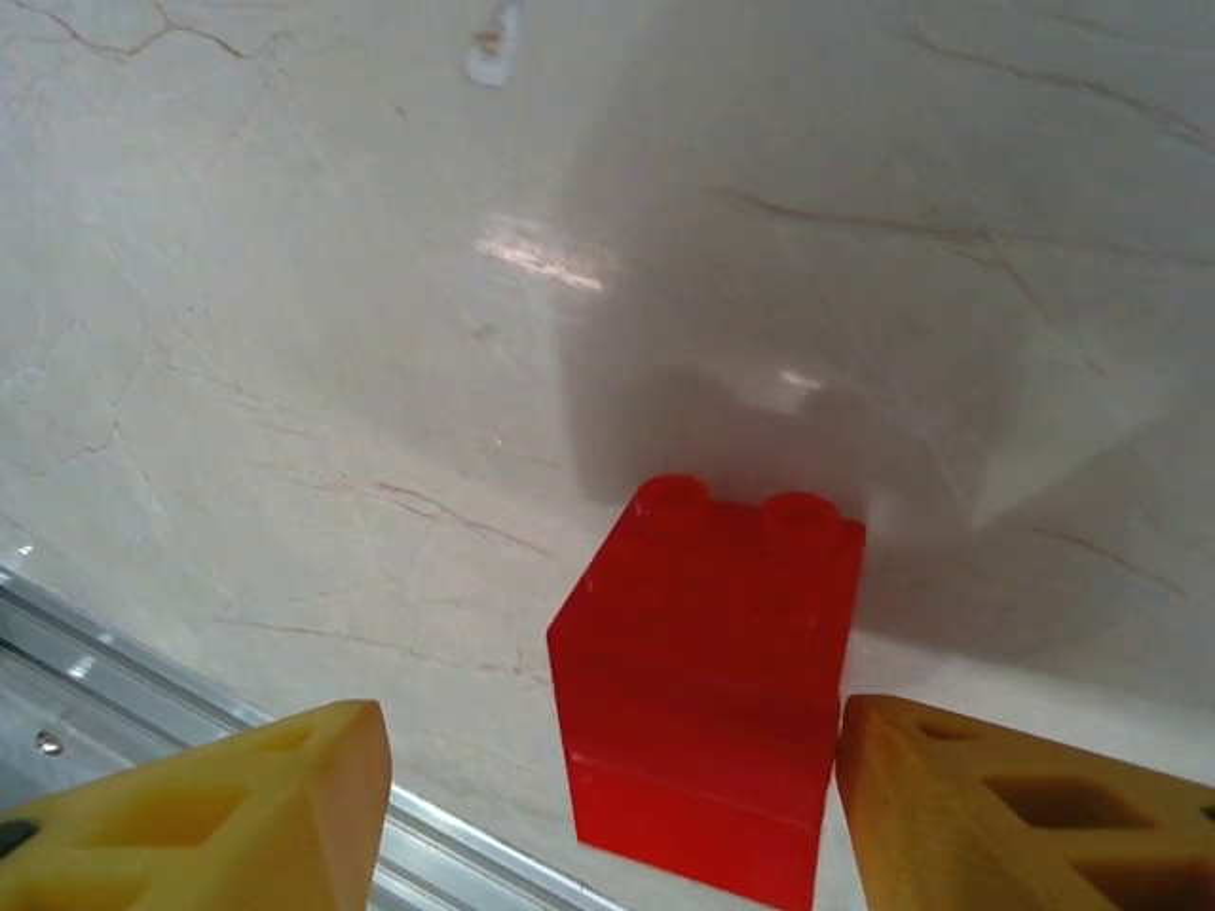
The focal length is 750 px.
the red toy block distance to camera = 7.9 cm
